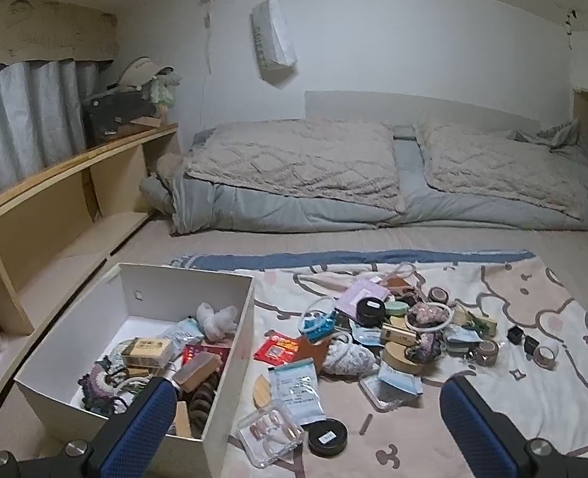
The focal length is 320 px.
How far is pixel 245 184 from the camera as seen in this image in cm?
95.3

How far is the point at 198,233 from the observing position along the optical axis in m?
0.954

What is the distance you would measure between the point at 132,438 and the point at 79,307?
1.488ft

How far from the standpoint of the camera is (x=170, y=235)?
95.4 cm

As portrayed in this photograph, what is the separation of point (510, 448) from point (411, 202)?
0.977 meters

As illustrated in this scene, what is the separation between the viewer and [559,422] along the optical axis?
244mm

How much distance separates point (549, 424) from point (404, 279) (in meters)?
0.373

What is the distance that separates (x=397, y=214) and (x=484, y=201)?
33.6 centimetres

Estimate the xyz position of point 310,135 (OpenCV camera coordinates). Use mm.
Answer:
(55, -376, 1117)

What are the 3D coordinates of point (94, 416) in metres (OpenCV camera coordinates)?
(-0.187, 0.153, 0.217)

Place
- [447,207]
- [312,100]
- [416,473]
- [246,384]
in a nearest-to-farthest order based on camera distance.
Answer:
[416,473], [246,384], [447,207], [312,100]

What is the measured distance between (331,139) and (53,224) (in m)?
1.020

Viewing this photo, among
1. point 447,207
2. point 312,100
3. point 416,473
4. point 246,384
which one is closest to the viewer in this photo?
point 416,473

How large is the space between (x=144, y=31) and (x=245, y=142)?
762mm

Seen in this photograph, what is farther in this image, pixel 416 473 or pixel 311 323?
pixel 311 323

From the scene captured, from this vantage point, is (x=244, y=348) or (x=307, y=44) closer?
(x=244, y=348)

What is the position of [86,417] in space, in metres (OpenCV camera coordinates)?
(-0.203, 0.161, 0.222)

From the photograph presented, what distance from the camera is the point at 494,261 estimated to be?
0.630 metres

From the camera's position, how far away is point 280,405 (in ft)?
1.139

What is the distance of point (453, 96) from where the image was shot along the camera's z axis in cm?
118.2

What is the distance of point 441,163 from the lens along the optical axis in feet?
3.269

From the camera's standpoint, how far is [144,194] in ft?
3.342

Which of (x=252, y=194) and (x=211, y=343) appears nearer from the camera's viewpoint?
(x=211, y=343)
